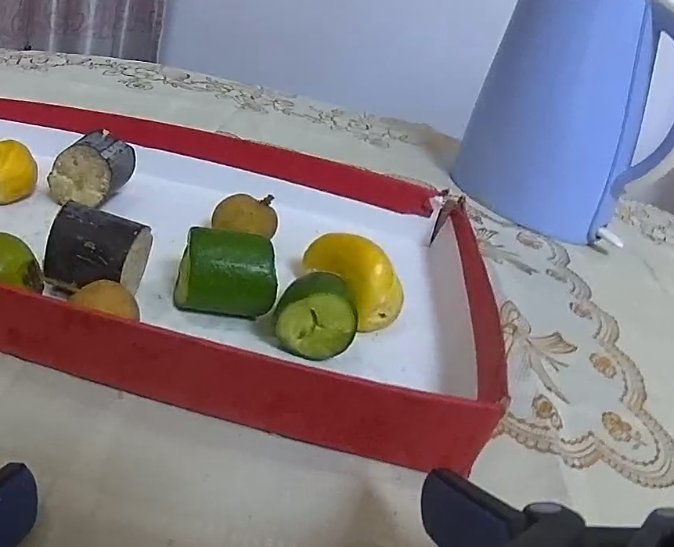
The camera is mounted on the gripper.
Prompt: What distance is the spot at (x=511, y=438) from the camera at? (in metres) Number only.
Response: 0.221

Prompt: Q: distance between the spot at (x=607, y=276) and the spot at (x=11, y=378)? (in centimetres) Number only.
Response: 41.9

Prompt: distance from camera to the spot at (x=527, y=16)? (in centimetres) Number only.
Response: 44.5

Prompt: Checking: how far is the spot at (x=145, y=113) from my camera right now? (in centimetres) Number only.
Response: 46.8

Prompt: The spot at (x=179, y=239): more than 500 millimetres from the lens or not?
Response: No.

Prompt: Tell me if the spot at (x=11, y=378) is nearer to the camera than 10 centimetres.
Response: No.

